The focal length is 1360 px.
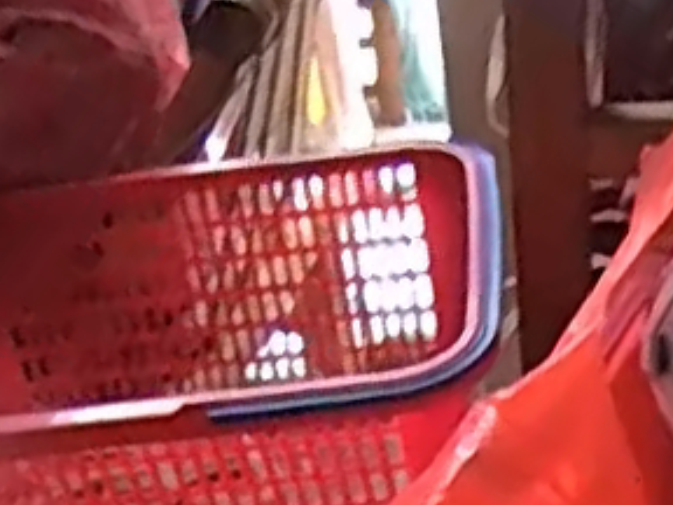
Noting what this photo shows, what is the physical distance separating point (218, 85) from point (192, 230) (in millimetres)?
174

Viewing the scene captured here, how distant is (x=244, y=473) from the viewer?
1.948 ft

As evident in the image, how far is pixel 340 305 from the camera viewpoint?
0.798 m

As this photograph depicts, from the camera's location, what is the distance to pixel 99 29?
0.817m

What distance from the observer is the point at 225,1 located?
0.881 meters

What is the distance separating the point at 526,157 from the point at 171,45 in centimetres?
52.2

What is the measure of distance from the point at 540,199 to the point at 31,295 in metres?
0.311

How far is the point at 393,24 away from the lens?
94.40 inches

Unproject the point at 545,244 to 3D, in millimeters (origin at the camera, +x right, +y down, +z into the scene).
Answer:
(107, -4, 690)

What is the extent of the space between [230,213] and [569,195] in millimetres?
200

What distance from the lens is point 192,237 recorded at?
2.578 feet

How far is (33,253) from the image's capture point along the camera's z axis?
0.798 meters

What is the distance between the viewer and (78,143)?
821 mm

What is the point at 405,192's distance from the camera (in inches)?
30.16

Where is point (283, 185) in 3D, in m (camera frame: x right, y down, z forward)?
(-0.029, -0.037, 0.774)

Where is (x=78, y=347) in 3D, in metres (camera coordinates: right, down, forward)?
(-0.152, 0.057, 0.823)
